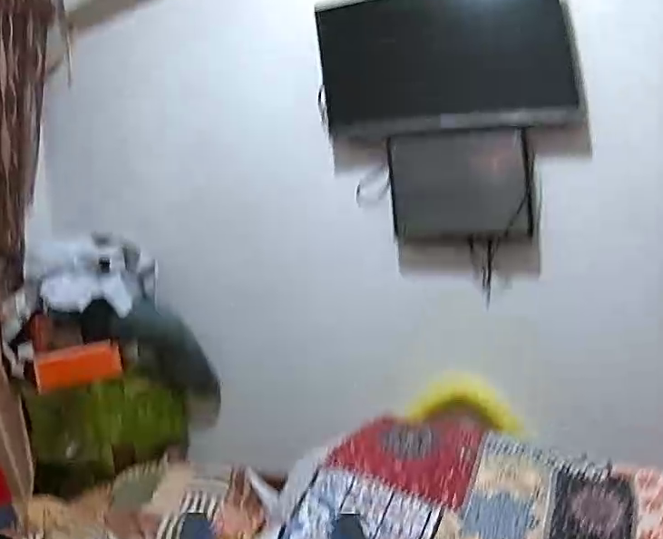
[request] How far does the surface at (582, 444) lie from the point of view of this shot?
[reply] around 144.5 cm
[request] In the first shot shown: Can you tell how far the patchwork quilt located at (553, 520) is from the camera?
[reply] around 73.0 cm
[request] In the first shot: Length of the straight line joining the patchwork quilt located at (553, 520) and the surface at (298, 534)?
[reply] around 38.5 cm
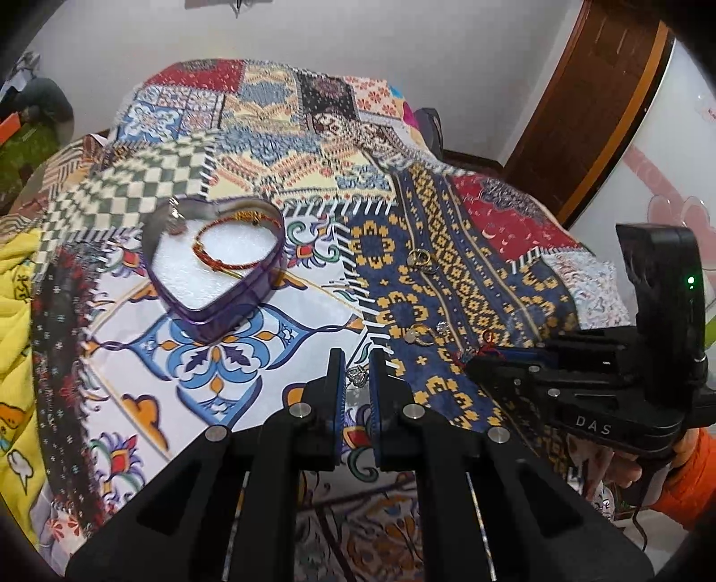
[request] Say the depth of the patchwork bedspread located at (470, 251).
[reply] around 25.1 cm
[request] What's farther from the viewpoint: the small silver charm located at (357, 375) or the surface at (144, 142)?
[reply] the surface at (144, 142)
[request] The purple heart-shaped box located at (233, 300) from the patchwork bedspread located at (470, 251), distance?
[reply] around 21.4 cm
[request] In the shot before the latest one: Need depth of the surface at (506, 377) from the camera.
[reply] around 153.1 cm
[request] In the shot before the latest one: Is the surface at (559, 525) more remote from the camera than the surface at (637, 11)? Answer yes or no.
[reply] no
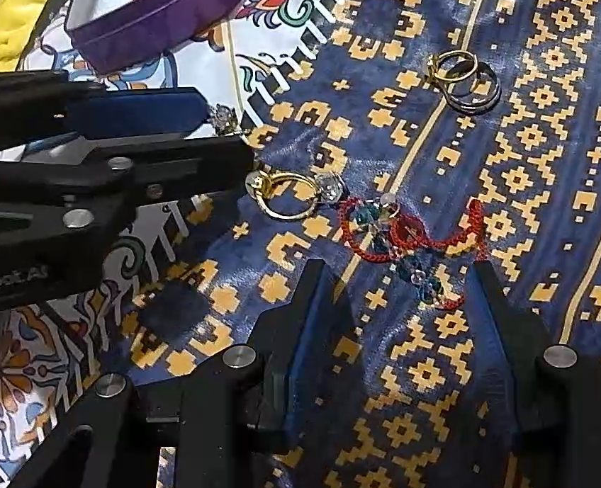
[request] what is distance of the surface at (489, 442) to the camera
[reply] around 9.4 cm
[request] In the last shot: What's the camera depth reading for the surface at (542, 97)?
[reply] around 13.2 cm
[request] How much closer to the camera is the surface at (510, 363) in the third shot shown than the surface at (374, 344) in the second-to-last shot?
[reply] 9.3 cm
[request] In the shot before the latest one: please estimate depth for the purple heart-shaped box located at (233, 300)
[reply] around 13.5 cm
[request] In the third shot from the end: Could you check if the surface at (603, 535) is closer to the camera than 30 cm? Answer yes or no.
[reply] no
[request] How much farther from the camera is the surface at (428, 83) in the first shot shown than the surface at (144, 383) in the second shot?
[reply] 138.3 cm
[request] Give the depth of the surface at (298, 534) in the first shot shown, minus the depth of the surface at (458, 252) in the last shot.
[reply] 59.3 cm
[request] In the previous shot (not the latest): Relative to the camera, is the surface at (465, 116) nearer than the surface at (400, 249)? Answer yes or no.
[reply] no
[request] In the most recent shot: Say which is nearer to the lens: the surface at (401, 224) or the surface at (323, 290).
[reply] the surface at (323, 290)
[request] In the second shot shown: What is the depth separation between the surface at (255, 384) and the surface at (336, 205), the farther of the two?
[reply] around 8.7 cm
